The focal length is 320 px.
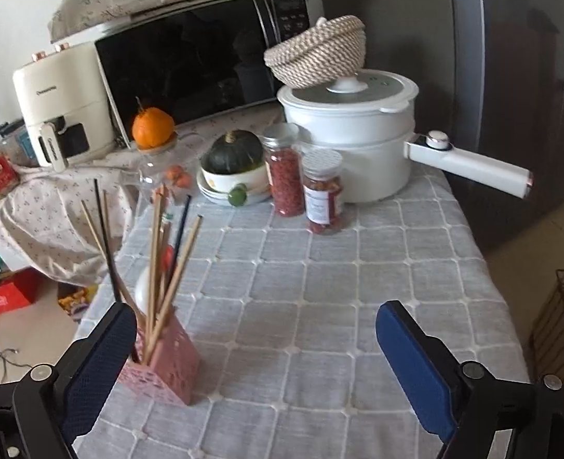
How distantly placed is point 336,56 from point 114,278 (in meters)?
0.413

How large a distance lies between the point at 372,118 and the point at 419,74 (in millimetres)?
290

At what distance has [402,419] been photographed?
0.262m

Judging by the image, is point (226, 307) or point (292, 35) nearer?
point (226, 307)

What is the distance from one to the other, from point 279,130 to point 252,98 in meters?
0.242

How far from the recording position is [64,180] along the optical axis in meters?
0.620

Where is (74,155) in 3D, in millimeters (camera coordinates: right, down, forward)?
(-487, -171, 624)

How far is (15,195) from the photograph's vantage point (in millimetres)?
600

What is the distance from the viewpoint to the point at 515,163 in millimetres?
581

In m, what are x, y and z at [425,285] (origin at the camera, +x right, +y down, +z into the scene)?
(0.187, 0.074, 0.385)

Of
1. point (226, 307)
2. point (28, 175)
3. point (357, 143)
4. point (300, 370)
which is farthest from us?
point (28, 175)

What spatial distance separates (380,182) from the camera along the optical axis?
0.490 metres

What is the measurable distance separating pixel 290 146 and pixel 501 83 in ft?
1.373

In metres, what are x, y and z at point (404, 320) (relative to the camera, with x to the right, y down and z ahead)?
(0.042, 0.031, 0.100)

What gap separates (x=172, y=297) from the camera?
273 millimetres

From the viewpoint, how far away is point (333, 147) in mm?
458

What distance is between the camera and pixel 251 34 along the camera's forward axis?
0.562 m

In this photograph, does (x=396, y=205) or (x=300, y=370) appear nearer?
(x=300, y=370)

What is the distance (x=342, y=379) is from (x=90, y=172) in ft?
2.168

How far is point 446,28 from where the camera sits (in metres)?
0.443

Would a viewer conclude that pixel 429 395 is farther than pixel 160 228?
No

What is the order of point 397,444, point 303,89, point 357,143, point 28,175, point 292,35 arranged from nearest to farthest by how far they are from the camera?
point 397,444 < point 357,143 < point 303,89 < point 292,35 < point 28,175

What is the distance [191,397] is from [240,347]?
8.5 centimetres
